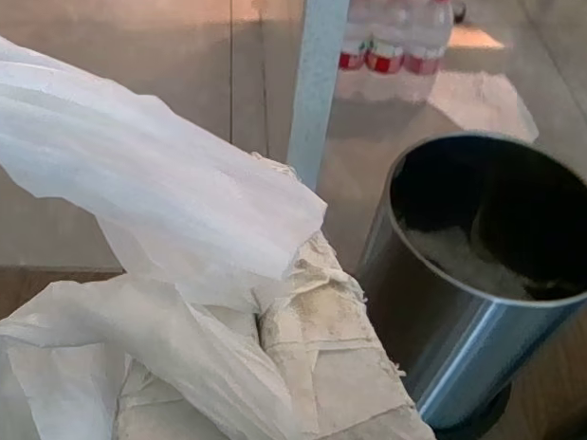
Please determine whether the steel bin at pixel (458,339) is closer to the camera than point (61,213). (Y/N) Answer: Y.
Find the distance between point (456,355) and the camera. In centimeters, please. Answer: 60.4 centimeters.
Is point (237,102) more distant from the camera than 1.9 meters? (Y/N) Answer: N.
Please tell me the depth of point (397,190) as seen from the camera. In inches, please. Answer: 25.5 inches.
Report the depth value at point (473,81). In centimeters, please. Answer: 120.8 centimeters.
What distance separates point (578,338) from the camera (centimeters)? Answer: 87.7 centimeters.
